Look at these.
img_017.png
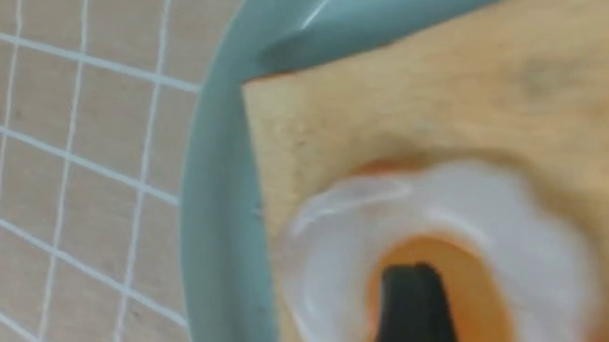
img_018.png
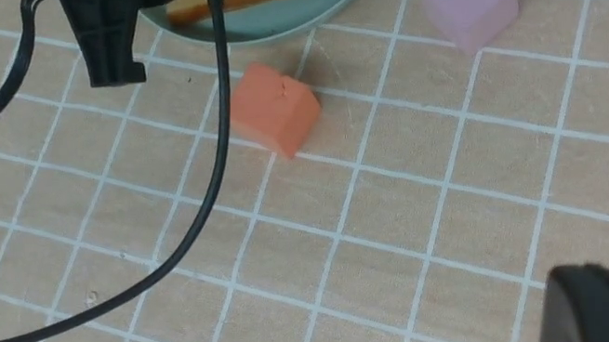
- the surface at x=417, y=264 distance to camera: 435 mm
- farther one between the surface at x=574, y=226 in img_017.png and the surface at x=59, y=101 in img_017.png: the surface at x=59, y=101 in img_017.png
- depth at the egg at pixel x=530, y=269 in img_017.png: 187 mm
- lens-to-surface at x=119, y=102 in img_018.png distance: 513 mm
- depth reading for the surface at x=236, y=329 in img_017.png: 267 mm
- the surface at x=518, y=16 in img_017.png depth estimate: 188 mm
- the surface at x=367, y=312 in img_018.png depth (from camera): 434 mm
